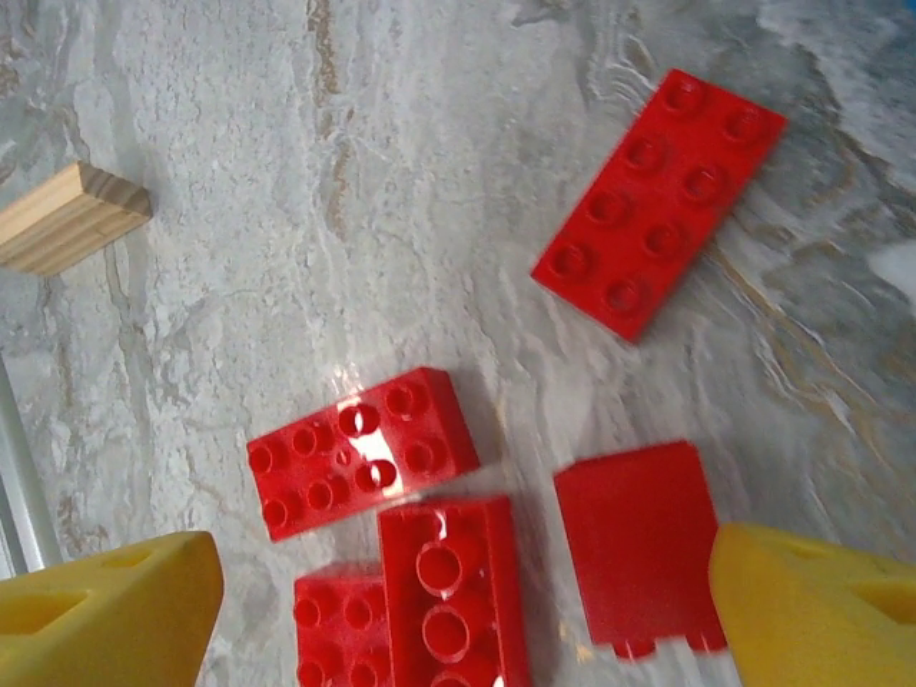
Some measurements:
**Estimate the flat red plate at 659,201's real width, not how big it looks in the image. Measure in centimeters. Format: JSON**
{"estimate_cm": 3.2}

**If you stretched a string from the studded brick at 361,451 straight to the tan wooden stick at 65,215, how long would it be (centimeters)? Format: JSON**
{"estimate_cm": 14.8}

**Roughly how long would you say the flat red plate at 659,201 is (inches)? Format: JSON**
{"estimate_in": 2.5}

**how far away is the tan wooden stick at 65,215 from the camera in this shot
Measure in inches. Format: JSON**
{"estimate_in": 8.0}

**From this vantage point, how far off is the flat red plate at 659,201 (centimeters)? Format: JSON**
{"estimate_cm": 13.8}

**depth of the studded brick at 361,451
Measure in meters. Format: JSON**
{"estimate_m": 0.158}

